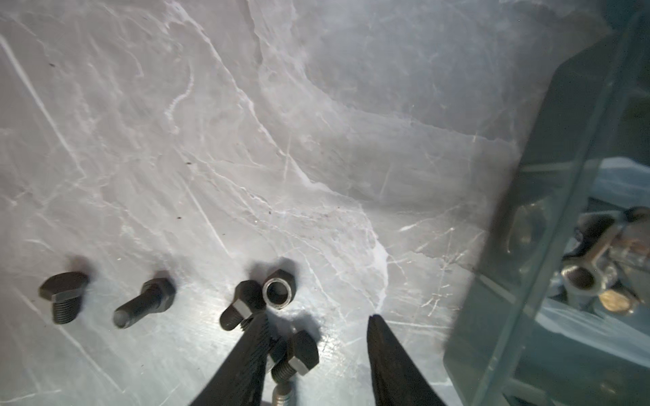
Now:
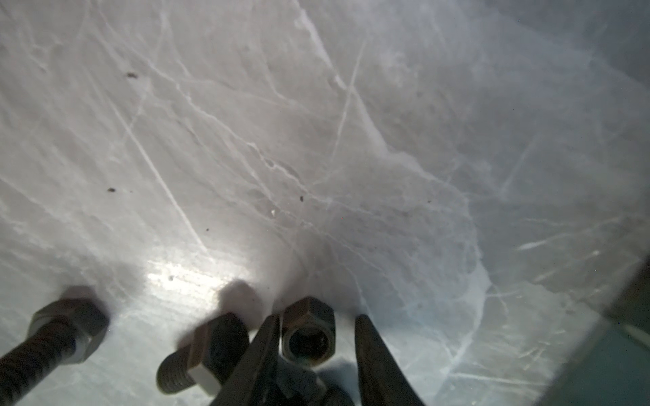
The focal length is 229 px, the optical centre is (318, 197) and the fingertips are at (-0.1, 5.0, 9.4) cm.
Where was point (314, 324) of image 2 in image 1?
[279, 281]
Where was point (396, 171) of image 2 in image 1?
[317, 192]
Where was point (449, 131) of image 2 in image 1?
[341, 169]
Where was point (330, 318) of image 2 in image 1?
[291, 280]
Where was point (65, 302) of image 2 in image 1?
[155, 279]
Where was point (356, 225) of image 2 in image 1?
[300, 224]
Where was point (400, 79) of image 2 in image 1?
[311, 146]
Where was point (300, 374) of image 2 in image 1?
[281, 322]
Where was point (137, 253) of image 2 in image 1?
[190, 250]
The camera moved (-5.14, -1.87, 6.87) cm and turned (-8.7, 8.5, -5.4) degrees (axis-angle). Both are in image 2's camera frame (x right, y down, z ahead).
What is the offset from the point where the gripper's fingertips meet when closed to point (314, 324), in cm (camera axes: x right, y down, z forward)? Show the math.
Same point in image 1: (279, 281)
Lens distortion: small
Corrected for the turn = (279, 281) rotated by (8.7, -8.5, 5.4) degrees = (239, 240)
Disparity in y = 240 − 324 = -84 px
Pixels from centre = 240 − 197 = 43 px
Depth = (focal length × move down − pixels from centre × move ahead) / disparity = (229 × (-1.87) − 43 × 6.87) / (-84) = (-428.23 − 295.41) / (-84) = -723.64 / (-84) = 8.6 cm
Right of the camera ≈ -0.1 cm
Down from the camera ≈ 4.5 cm
Offset = (right, down, depth) − fingertips = (-0.1, 4.5, 8.6) − (-0.1, 5.0, 9.4) = (0.0, -0.5, -0.8) cm
Would closing now pinch that exact spot? yes
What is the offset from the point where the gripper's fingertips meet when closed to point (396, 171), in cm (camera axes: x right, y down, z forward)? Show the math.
Same point in image 1: (317, 192)
Lens distortion: small
Corrected for the turn = (317, 192) rotated by (8.7, -8.5, 5.4) degrees = (285, 155)
Disparity in x = 285 − 396 = -111 px
Pixels from centre = 285 − 318 = -33 px
Depth = (focal length × move right − pixels from centre × move ahead) / disparity = (229 × (-5.14) − (-33) × 6.87) / (-111) = (-1177.06 − (-226.71)) / (-111) = -950.35 / (-111) = 8.6 cm
Right of the camera = (x − centre x) × depth / focal length = (396 − 318) × 8.6 / 229 = 2.9 cm
Down from the camera = (y − centre y) × depth / focal length = (171 − 197) × 8.6 / 229 = -1.0 cm
Offset = (right, down, depth) − fingertips = (2.9, -1.0, 8.6) − (-0.1, 5.0, 9.4) = (3.0, -6.0, -0.8) cm
Would closing now pinch that exact spot? no
